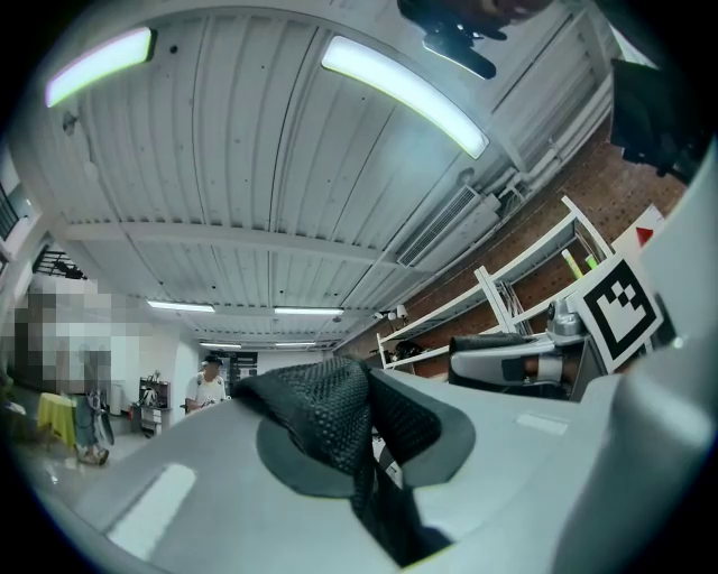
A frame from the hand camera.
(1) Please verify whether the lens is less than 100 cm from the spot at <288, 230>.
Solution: No
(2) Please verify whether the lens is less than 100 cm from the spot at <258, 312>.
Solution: No
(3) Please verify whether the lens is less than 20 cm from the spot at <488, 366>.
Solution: Yes
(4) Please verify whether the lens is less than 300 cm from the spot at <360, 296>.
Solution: No
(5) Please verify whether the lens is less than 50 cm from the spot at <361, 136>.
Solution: No
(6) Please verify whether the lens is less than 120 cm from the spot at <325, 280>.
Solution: No
